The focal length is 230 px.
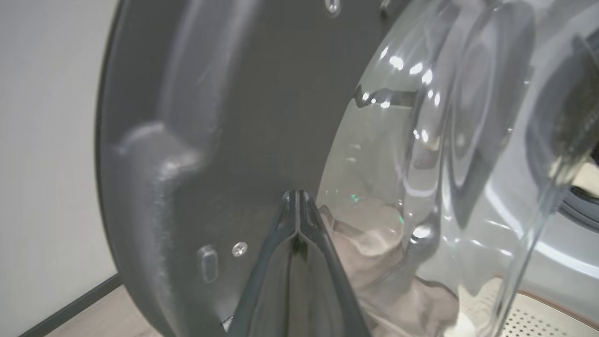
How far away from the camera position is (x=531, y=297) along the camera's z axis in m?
0.405

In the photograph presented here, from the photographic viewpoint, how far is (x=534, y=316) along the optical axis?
0.403m
